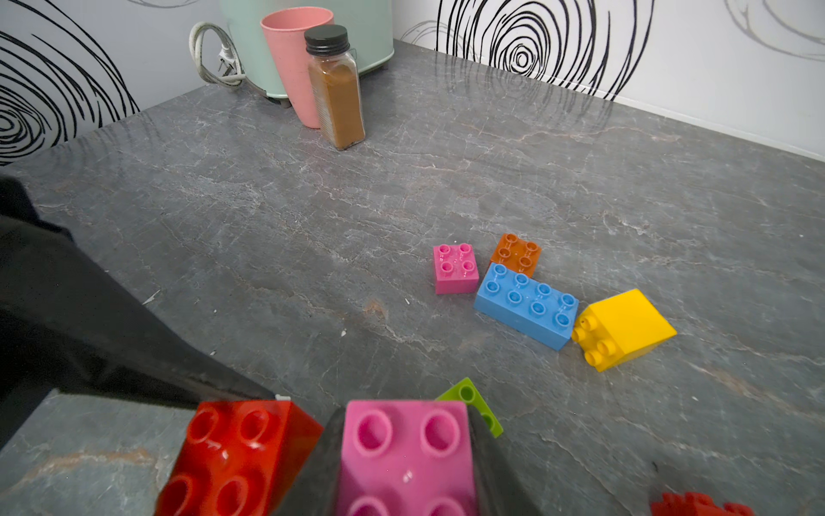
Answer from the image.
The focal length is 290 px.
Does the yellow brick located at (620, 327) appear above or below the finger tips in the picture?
above
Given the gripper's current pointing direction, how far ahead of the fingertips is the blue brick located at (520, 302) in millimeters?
102 millimetres
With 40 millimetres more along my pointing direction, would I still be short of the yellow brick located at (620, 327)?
yes
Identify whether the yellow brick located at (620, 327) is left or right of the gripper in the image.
right
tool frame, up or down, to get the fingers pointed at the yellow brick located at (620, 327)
down
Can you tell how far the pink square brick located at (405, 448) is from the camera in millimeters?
69 millimetres
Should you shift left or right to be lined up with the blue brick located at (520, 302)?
right
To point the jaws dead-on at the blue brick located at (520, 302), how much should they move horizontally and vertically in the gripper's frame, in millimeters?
right by 78 millimetres, down by 26 millimetres
